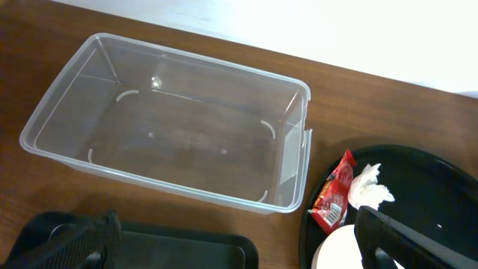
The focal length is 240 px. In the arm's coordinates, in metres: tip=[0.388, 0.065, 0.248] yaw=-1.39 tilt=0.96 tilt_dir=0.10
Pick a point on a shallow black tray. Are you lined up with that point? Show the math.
Shallow black tray: pixel (434, 190)
Going straight down, the gripper lands at: (216, 252)
Offset right in the picture ≈ 0.358 m
Offset up in the picture ≈ 0.098 m
Picture right, in the arm's axes = (cos(yaw), sin(yaw)) = (cos(-1.39), sin(-1.39)) = (0.180, -0.984)
Picture up, in the arm's axes = (-sin(yaw), cos(yaw)) = (0.984, 0.180)
Move = offset right · picture right + offset up · picture up = 0.358 · (0.180, -0.984) + 0.098 · (0.984, 0.180) = (0.161, -0.335) m
New position = tip + move = (0.388, 0.065) + (0.161, -0.335) = (0.549, -0.270) m
Length of the move = √(0.161² + (-0.335)²) = 0.372 m
Lined up (within 0.02 m)? 0.372 ≥ 0.02, so no
